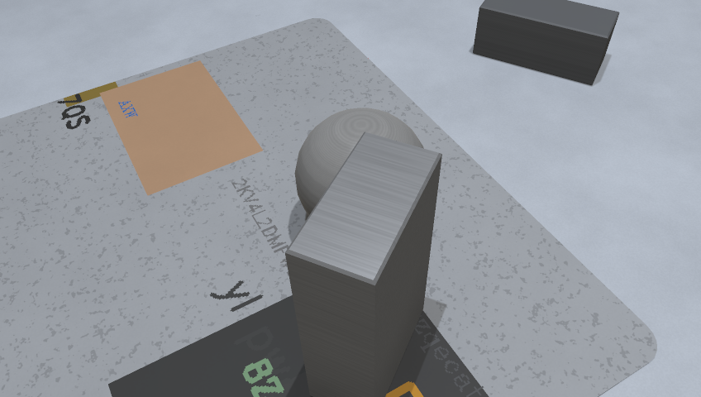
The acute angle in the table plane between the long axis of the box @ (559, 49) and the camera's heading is 60 deg.
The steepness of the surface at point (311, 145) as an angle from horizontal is 48 deg.
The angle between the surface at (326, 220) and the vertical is 90 deg.
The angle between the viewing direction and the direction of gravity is 42 deg.
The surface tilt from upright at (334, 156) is 53 deg.
